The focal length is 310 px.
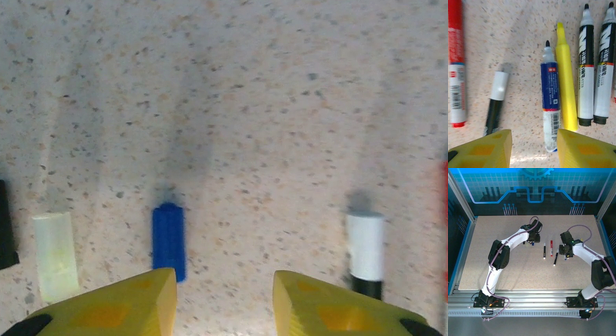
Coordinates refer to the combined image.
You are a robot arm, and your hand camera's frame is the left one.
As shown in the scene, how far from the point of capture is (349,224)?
0.504 ft

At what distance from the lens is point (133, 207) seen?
0.143 meters

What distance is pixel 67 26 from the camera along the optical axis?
137 mm

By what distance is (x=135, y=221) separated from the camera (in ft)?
0.468

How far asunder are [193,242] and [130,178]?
0.142ft

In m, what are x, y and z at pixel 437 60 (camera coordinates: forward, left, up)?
(0.163, -0.114, 0.057)

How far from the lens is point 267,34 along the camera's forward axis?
0.150 m

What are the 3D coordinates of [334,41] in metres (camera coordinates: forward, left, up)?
(0.154, -0.055, 0.064)

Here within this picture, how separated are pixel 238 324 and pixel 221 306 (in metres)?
0.013

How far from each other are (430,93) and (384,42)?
3.7cm

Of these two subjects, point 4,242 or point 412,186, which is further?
point 412,186

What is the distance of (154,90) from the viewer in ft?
0.468

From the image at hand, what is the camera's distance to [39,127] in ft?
0.446

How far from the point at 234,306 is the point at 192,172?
0.230 feet

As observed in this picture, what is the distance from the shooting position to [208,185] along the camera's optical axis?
5.80 inches
